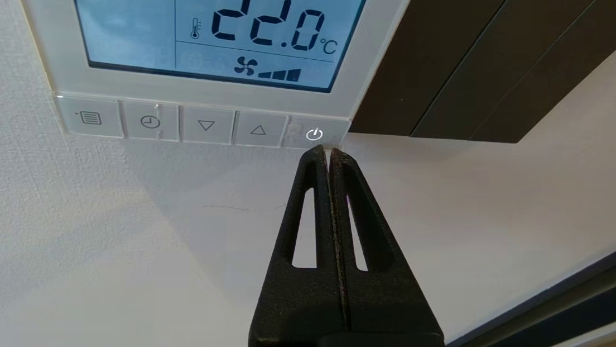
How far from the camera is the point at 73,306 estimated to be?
22.2cm

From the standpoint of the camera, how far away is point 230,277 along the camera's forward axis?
0.760 ft

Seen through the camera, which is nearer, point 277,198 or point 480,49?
point 480,49

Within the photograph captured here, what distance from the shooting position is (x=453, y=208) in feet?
0.700

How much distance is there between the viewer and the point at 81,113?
0.311 feet

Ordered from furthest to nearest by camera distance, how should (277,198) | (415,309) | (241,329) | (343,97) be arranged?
(241,329) > (277,198) > (343,97) > (415,309)

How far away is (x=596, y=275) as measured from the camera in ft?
1.139

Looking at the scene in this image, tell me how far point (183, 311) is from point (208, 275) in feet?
0.198

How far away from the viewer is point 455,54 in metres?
0.105

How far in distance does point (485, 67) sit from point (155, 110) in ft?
0.323

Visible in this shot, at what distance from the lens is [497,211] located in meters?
0.227

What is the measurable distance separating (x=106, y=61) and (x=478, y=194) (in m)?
0.191

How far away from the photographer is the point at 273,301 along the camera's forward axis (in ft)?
0.254

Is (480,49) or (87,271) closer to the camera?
(480,49)

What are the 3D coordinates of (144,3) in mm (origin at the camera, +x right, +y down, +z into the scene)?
(-35, -36, 76)

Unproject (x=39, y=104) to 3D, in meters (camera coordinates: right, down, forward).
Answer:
(-0.086, -0.022, 0.113)

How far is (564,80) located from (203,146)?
0.132m

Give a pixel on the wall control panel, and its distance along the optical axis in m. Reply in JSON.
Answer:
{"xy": [208, 26], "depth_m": 0.082}
